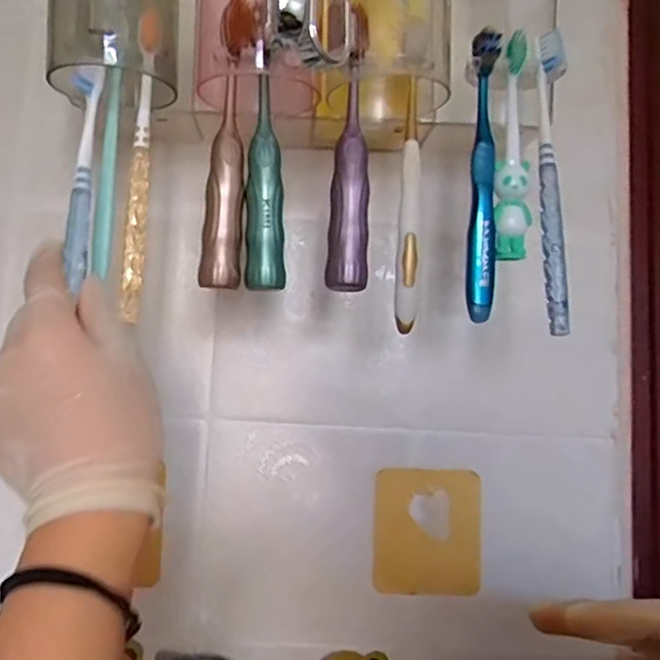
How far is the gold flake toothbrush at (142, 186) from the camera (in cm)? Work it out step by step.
Edges: (152, 10), (128, 324)
Actual size across the line of sight ≈ 18.4 cm
Apparent size = √((152 − 128)² + (324 − 10)²) = 315 px
Focal length ≈ 590 px
Distance = focal length × actual size / apparent size = 590 × 18.4 / 315 = 34.5 cm
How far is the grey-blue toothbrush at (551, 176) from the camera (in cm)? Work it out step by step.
Edges: (538, 48), (560, 337)
Actual size across the line of sight ≈ 17.2 cm
Apparent size = √((560 − 538)² + (337 − 48)²) = 290 px
Distance = focal length × actual size / apparent size = 590 × 17.2 / 290 = 35.0 cm
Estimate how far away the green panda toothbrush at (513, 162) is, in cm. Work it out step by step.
Edges: (513, 34), (512, 262)
Actual size across the line of sight ≈ 13.6 cm
Apparent size = √((513 − 512)² + (262 − 34)²) = 228 px
Distance = focal length × actual size / apparent size = 590 × 13.6 / 228 = 35.2 cm
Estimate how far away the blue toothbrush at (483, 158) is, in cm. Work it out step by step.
Edges: (487, 29), (479, 324)
Actual size across the line of sight ≈ 17.5 cm
Apparent size = √((487 − 479)² + (324 − 29)²) = 295 px
Distance = focal length × actual size / apparent size = 590 × 17.5 / 295 = 35.0 cm
